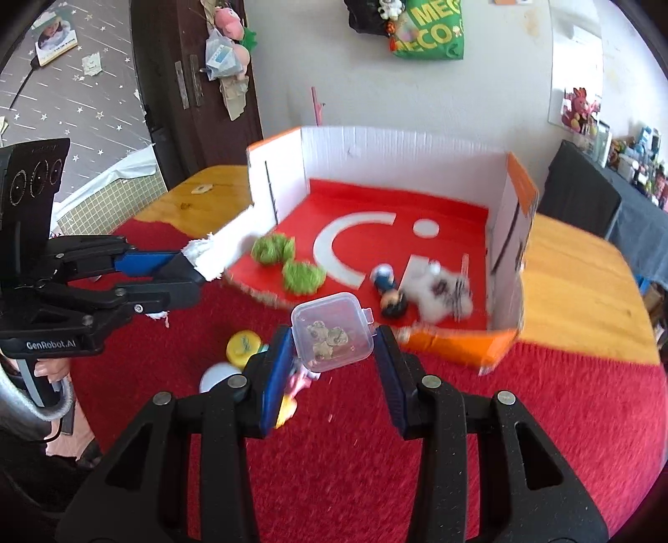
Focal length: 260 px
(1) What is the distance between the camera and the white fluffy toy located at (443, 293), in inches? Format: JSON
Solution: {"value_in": 7.8}
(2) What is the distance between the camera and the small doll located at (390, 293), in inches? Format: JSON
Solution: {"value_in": 8.0}
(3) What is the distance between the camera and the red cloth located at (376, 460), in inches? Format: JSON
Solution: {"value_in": 5.1}
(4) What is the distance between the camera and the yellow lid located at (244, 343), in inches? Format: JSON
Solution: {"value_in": 7.5}
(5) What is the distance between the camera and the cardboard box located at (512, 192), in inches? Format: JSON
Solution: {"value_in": 7.9}
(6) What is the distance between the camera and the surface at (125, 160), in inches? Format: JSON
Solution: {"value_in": 33.7}
